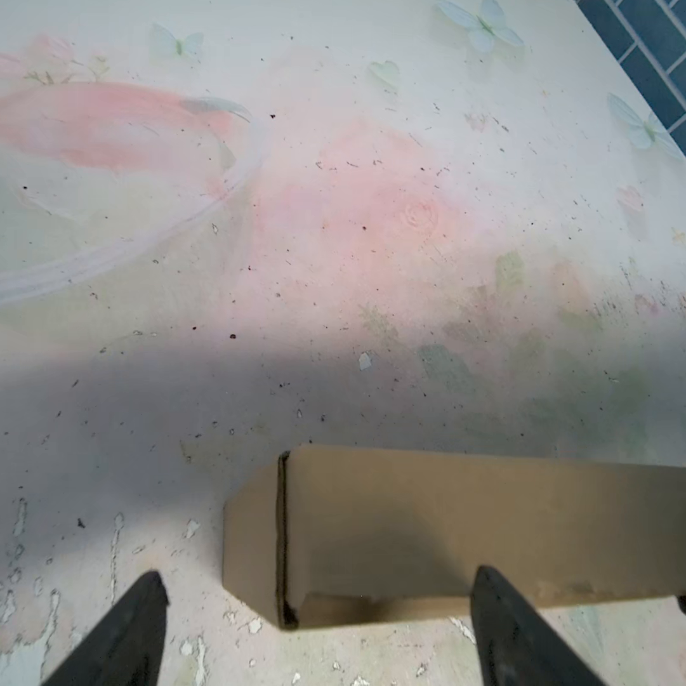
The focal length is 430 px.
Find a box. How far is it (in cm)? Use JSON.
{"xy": [359, 536], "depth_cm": 10.7}
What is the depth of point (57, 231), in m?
0.273
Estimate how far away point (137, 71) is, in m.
0.338
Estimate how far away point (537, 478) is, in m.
0.135
